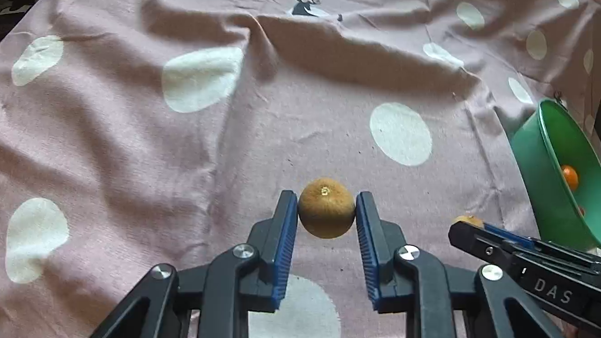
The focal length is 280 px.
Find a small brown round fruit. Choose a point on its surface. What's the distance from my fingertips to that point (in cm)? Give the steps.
Where the fingertips would meet: pixel (329, 203), depth ≈ 13.1 cm
Small brown round fruit: pixel (326, 213), depth ≈ 11.0 cm
Ahead = object depth − fingertip depth = 11.0 − 13.1 = -2.1 cm
Right of the fingertips ≈ -0.1 cm
Down from the fingertips ≈ -0.1 cm
Straight-line distance = √(ahead² + right² + down²) = √((-2.1)² + (-0.1)² + (-0.1)²) = 2.1 cm
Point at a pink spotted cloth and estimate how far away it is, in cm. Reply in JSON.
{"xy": [238, 115], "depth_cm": 18.8}
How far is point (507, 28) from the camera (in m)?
0.482
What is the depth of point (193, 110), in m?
0.167
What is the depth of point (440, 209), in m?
0.215
